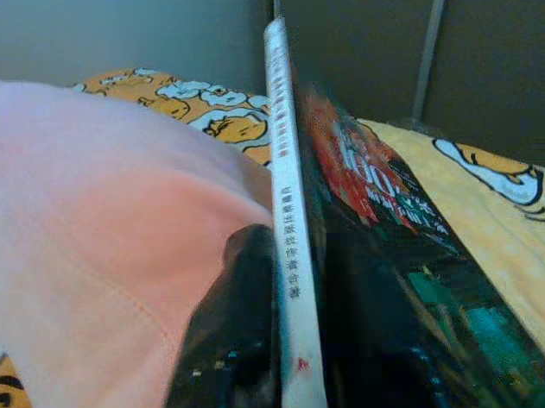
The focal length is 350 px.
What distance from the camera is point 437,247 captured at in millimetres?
180

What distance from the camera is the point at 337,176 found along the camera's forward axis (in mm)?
152

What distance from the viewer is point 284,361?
2.47 inches

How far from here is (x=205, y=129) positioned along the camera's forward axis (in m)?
0.614

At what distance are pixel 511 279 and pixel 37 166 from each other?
37.6cm

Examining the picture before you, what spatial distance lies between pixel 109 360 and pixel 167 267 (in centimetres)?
3.6

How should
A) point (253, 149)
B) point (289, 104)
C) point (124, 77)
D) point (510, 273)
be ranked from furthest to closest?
point (124, 77), point (253, 149), point (510, 273), point (289, 104)

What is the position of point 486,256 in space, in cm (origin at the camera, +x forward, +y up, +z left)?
(33.9, -5.2, -21.1)

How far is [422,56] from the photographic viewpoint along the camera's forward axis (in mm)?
1083

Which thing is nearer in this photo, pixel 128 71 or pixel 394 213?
pixel 394 213

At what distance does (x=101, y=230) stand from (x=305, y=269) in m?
0.099

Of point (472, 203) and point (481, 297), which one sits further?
point (472, 203)

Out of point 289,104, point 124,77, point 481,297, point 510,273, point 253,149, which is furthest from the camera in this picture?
point 124,77

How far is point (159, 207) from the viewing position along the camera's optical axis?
0.137 m

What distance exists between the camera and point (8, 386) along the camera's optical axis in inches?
9.75

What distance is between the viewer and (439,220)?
0.211m

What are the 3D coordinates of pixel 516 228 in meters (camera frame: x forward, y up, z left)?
(0.378, -0.027, -0.268)

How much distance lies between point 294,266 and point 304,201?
18 mm

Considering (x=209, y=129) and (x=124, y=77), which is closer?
(x=209, y=129)

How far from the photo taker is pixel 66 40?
924 millimetres

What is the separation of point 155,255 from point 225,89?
2.387 feet

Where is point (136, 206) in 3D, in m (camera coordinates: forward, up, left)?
(0.140, -0.001, 0.054)
